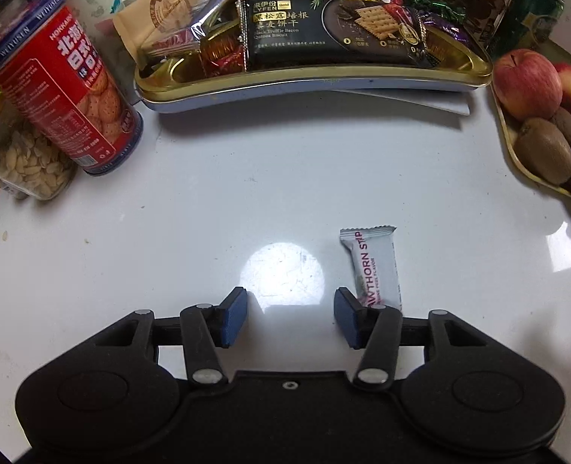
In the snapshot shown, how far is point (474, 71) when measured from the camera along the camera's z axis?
15.6 cm

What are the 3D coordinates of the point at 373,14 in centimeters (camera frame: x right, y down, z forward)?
(6.0, -15.1, 14.4)

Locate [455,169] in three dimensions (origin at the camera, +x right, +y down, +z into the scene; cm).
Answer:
(13.5, -4.9, 19.0)

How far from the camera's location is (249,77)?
6.34 inches

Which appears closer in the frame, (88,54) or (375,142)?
(88,54)

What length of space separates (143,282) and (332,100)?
0.20 metres

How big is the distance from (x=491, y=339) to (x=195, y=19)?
0.790ft

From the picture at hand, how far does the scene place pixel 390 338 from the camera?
7.7 cm

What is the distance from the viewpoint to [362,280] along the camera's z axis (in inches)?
6.14

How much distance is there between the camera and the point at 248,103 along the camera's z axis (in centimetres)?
21.8

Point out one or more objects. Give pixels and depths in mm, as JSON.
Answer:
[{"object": "red biscuit can", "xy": [70, 95], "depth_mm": 129}, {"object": "white hawthorn strip packet", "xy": [372, 269], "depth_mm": 157}, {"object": "white table", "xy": [251, 193], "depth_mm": 193}, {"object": "gold snack tray", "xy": [326, 77], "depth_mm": 163}]

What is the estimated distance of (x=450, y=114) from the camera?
0.678 feet

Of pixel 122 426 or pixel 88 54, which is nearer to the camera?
pixel 122 426

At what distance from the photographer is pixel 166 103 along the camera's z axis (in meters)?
0.17

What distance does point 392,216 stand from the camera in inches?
7.17

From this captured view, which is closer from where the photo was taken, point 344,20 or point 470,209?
point 344,20

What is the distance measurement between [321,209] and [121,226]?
152 millimetres

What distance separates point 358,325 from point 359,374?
43mm
